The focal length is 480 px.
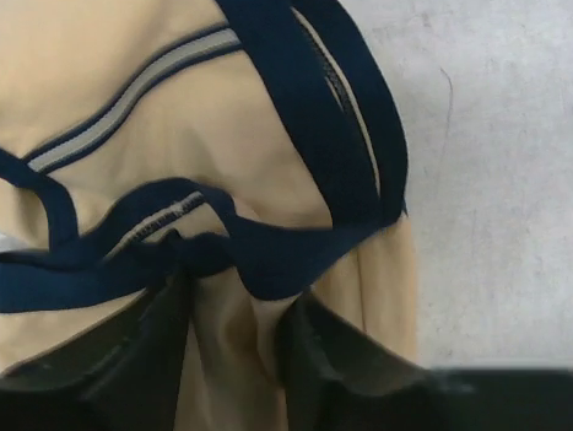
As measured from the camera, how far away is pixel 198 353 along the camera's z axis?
0.134m

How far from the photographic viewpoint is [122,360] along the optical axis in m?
0.077

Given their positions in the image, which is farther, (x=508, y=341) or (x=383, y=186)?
(x=508, y=341)

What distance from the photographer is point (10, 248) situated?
13.7 cm

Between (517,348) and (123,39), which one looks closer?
(123,39)

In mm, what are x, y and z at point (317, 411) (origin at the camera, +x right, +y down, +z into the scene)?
(5, 29, 72)

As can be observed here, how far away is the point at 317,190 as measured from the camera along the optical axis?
0.137 meters

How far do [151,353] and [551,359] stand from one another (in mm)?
139

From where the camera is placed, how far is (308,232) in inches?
5.20

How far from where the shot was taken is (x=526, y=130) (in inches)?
6.13

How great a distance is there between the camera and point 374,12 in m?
0.145

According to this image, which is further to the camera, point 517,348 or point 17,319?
point 517,348

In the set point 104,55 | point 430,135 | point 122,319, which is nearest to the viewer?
point 122,319

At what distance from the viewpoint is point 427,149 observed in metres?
0.153

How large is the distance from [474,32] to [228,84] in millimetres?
76

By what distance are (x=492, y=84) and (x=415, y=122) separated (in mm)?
26

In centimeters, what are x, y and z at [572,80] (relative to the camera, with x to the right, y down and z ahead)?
(8.8, -4.2, 15.5)

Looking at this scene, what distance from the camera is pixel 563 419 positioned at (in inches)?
1.27

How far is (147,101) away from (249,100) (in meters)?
0.028

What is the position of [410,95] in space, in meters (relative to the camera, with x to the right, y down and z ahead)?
(0.038, -0.037, 0.150)

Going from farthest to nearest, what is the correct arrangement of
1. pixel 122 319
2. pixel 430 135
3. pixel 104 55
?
pixel 430 135 → pixel 104 55 → pixel 122 319

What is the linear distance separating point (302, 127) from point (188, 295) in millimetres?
58
